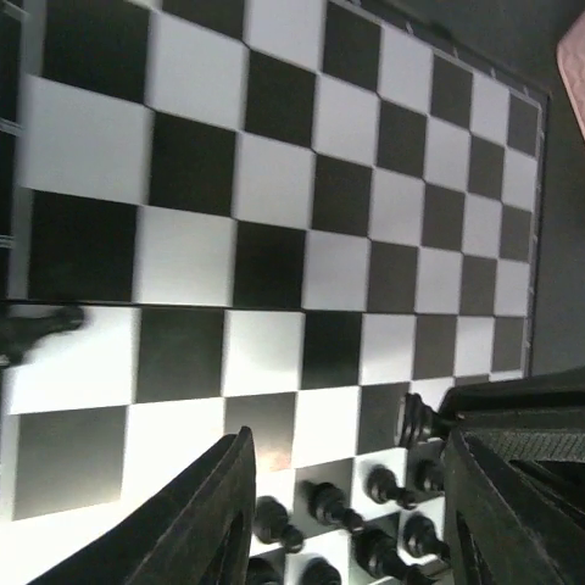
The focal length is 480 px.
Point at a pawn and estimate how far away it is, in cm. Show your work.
Position in the image: (272, 527)
Opposite edges: (258, 539), (287, 520)
Apparent size = sqrt((287 - 258)^2 + (539 - 520)^2) = 35 px
Physical size: about 1.3 cm
Depth = focal length * physical size / apparent size = 480 * 1.3 / 35 = 17.8 cm
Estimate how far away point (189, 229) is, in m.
0.16
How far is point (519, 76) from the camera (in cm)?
27.1
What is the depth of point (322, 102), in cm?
19.1
